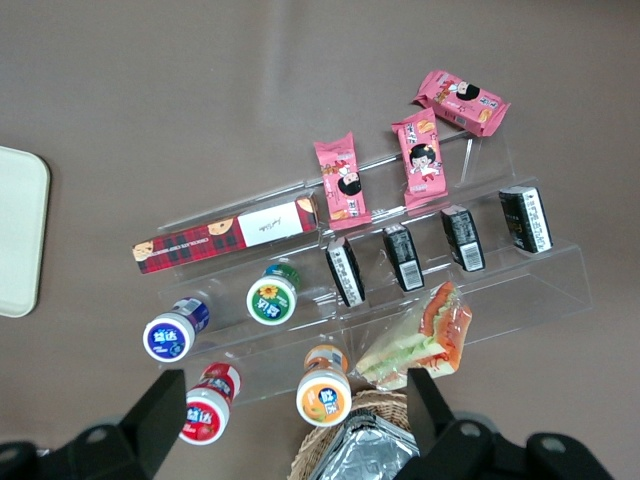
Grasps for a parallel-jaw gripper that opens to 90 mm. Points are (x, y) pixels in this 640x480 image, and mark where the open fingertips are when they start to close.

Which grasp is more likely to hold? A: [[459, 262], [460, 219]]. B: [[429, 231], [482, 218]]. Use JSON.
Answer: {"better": "B", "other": "too_narrow"}

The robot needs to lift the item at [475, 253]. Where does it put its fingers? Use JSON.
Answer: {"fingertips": [[438, 244], [478, 230]]}

